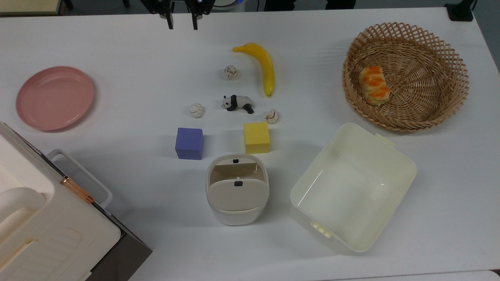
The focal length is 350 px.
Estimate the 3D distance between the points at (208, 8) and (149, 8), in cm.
10.1
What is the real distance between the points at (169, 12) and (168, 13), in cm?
0.3
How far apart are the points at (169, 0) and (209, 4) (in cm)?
6.8
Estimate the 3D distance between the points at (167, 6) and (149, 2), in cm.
3.2
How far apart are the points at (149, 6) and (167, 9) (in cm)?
3.1
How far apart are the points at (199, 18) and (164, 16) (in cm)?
6.3
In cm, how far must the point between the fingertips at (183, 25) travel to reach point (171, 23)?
2.4
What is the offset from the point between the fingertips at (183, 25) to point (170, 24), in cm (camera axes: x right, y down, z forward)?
-2.1, 0.3, -1.2
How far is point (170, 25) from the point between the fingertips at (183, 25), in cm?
2.7
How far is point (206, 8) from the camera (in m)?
0.60
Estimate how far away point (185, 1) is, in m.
0.58
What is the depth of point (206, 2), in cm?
59.4
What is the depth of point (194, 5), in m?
0.60
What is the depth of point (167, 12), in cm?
61.3
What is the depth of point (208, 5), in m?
0.60
